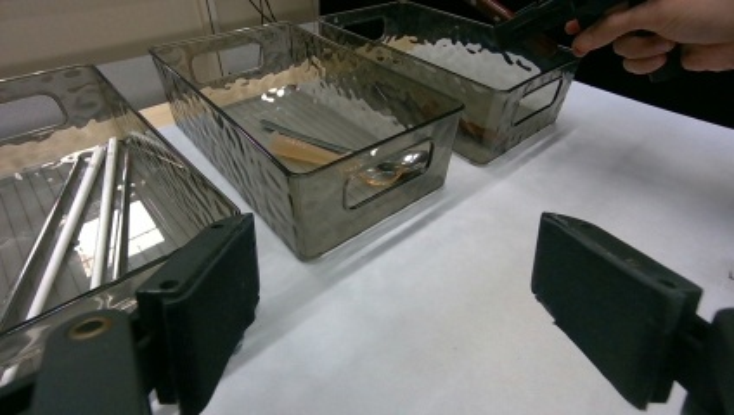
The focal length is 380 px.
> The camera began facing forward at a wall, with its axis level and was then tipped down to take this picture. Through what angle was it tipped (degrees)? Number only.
41
